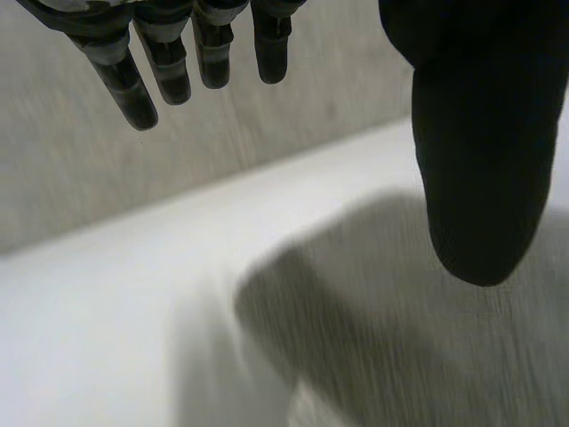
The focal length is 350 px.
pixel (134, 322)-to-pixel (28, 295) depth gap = 3.9 inches
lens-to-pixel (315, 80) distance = 28.3 inches
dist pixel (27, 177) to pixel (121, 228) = 7.2 inches
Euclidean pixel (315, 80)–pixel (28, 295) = 24.2 inches
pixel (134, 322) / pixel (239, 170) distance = 16.7 inches
